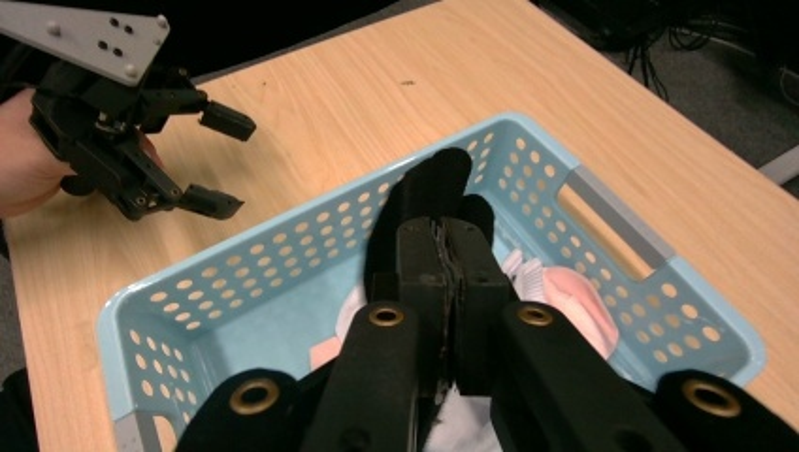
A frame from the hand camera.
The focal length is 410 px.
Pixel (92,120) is 11 cm above the tabletop.
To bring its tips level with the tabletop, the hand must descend 19 cm.
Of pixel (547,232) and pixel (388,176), pixel (547,232) is lower.
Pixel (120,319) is 8 cm above the tabletop.
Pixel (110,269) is 0 cm above the tabletop.
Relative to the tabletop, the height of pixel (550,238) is 2 cm.
